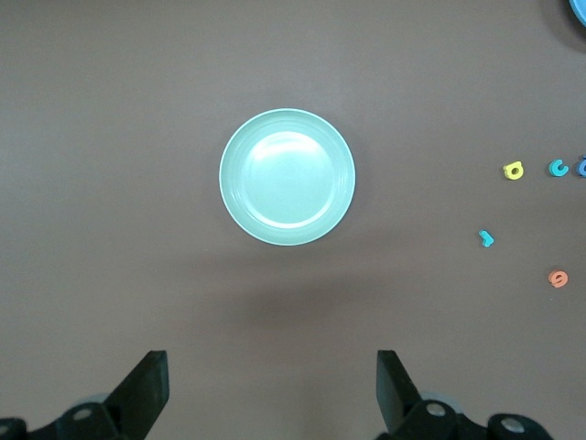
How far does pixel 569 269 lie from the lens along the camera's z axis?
1.837 feet

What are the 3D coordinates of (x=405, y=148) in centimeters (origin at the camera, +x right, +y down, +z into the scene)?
(16.4, -11.3, 53.2)

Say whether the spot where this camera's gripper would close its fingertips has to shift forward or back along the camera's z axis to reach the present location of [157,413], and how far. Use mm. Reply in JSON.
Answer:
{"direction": "back", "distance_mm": 27}

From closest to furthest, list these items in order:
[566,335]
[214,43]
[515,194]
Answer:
1. [214,43]
2. [515,194]
3. [566,335]

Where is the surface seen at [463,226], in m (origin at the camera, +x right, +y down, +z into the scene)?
(0.261, 0.004, 0.550)

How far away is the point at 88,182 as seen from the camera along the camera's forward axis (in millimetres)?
539

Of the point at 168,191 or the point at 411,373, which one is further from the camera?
the point at 411,373

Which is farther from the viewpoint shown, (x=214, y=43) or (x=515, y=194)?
(x=515, y=194)

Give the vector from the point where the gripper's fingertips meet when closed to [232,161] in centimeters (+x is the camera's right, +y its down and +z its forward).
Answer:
(-8.3, -15.3, 35.4)

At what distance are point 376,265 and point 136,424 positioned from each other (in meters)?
0.474

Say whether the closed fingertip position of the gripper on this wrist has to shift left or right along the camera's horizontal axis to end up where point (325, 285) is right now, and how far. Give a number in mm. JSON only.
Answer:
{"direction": "right", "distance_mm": 57}

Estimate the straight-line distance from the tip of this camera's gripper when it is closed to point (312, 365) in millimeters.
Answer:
456

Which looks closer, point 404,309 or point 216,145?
point 216,145

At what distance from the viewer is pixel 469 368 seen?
0.587 m

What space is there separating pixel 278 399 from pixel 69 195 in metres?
0.470

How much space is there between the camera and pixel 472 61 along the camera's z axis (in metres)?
0.512

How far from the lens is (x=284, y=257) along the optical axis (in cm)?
55.7

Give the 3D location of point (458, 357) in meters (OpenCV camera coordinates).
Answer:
(0.269, 0.220, 0.583)

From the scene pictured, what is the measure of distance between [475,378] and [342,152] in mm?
436

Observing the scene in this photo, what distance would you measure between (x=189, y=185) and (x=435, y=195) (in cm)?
37.7

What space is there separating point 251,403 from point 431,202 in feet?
1.460

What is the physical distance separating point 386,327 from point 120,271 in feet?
1.432

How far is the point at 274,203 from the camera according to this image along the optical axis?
1.767 feet

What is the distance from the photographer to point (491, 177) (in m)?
0.539

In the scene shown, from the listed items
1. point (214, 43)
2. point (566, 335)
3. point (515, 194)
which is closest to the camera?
point (214, 43)

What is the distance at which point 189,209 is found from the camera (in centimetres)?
54.5

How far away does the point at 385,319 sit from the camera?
0.572 meters
